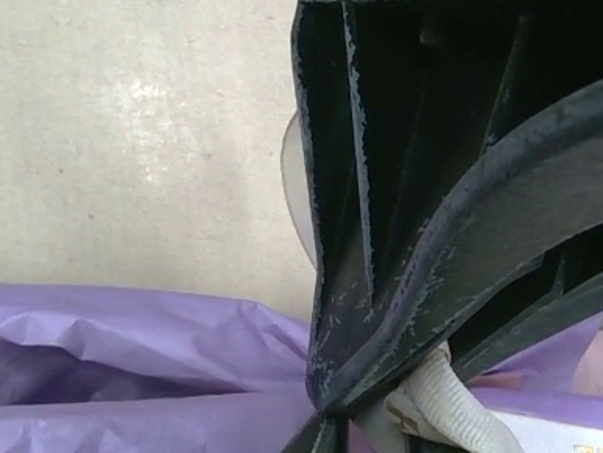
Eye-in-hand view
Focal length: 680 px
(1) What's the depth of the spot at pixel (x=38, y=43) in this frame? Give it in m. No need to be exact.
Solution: Estimated at 0.27 m.
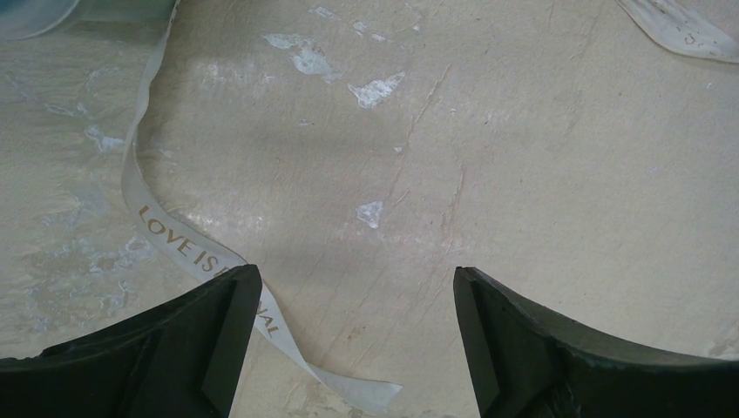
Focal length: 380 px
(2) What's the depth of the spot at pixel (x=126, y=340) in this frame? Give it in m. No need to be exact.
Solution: Estimated at 0.08 m.
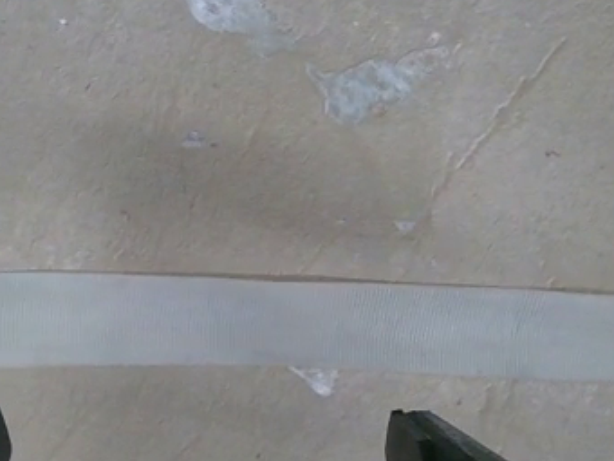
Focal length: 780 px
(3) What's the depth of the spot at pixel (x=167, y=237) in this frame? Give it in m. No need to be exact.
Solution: Estimated at 0.19 m.
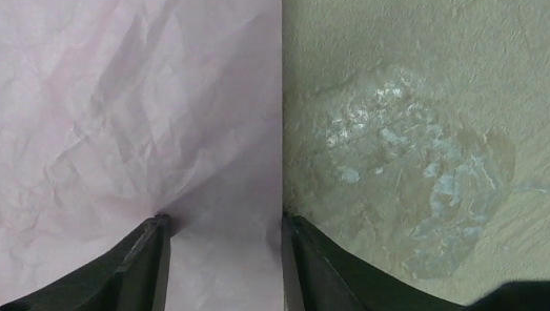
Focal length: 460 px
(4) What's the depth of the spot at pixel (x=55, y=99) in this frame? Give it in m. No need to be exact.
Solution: Estimated at 0.13 m.
